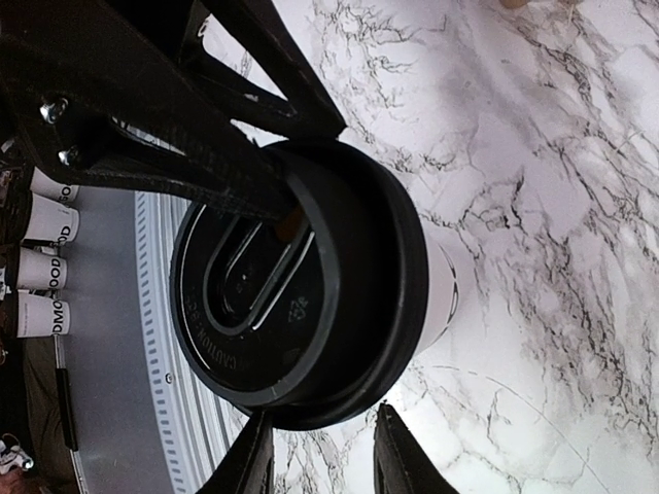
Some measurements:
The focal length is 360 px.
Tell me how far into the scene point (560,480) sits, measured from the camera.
0.123m
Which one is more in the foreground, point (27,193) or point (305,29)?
point (305,29)
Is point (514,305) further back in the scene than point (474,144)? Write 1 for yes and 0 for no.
0
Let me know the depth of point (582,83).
0.146m
